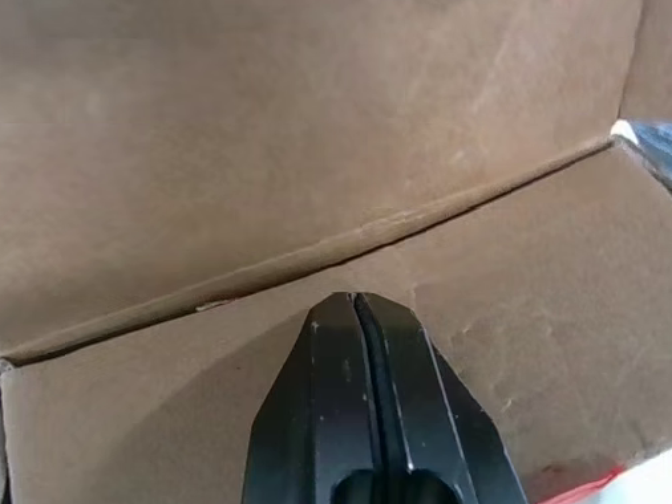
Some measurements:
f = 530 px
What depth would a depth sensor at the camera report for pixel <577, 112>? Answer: About 11.8 cm
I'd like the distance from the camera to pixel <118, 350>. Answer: About 10.0 cm
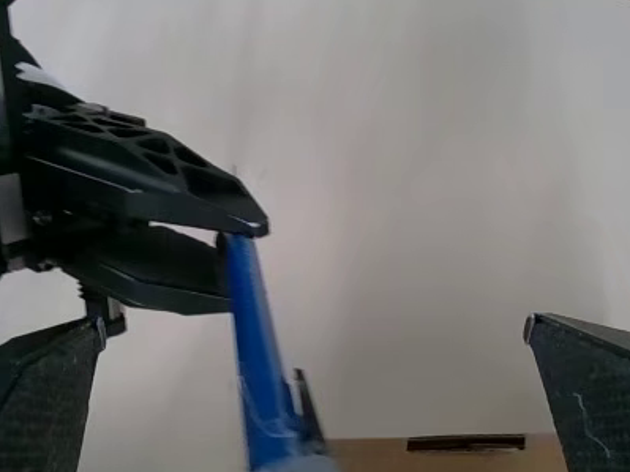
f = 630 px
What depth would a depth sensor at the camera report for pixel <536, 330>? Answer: About 10.2 cm
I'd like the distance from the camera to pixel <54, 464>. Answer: About 7.5 cm
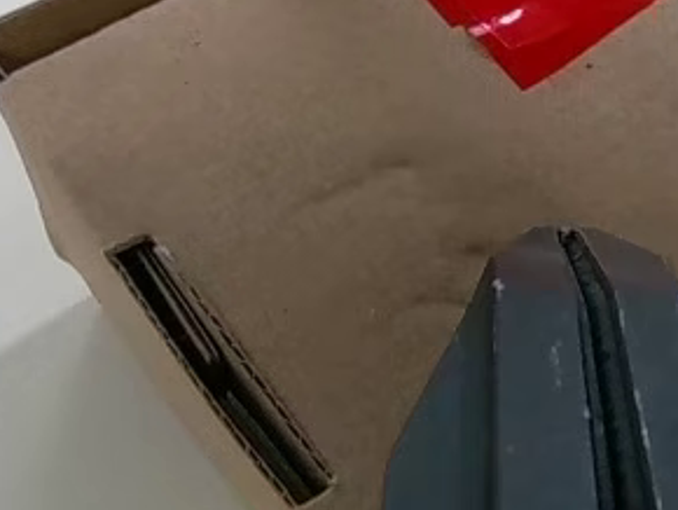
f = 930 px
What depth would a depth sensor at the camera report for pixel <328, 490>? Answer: About 9.4 cm
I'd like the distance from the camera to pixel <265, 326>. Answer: About 10.1 cm
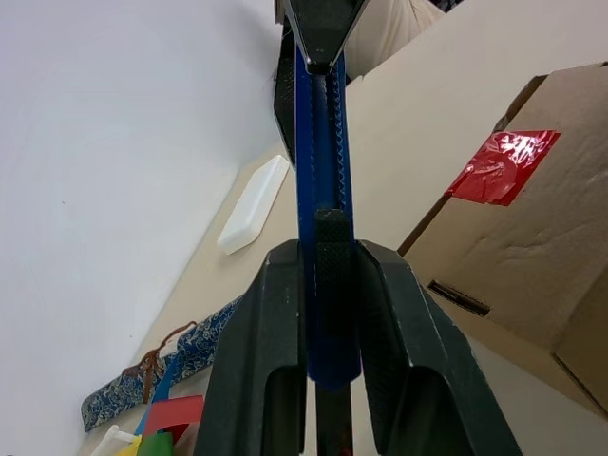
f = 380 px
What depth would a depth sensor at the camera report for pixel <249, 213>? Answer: About 57.5 cm
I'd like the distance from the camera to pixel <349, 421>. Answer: About 9.1 cm
